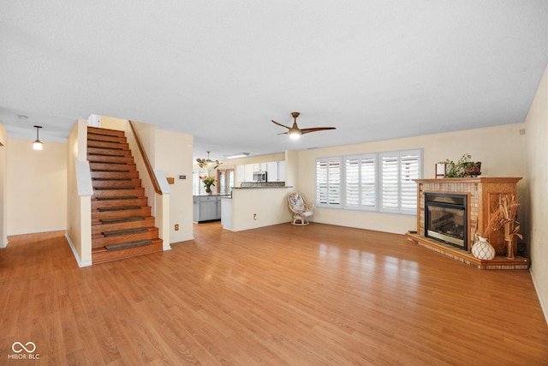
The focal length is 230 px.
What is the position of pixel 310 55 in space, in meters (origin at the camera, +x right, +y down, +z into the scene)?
(0.32, -1.13, 2.05)

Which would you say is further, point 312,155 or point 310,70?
point 312,155

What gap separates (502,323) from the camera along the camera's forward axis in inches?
85.0

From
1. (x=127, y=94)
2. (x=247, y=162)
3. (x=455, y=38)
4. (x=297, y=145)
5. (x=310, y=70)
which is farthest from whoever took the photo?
(x=247, y=162)

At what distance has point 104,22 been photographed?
163 cm

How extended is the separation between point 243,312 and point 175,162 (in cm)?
379

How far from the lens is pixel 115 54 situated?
2035 millimetres

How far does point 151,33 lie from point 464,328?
11.8 ft

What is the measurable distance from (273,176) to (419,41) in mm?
6998

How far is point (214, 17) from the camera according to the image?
1576 millimetres

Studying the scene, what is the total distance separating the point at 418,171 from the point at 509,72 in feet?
11.5

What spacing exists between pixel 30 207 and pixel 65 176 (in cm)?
106

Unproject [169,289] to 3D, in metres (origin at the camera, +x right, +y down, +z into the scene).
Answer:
(-1.30, 1.31, 2.87)

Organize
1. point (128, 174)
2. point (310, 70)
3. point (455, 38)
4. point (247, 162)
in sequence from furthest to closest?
point (247, 162), point (128, 174), point (310, 70), point (455, 38)

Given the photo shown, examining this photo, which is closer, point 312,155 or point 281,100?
point 281,100

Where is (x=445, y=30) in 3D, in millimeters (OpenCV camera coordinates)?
(1269, -1127, 1715)

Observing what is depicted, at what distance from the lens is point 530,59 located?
2131 mm

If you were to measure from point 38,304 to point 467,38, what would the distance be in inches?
187

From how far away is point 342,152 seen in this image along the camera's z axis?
699cm

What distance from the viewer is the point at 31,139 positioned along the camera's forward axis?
231 inches

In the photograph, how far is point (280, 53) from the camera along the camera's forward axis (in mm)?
2018

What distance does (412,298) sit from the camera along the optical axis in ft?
8.62

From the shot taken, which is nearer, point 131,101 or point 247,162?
point 131,101
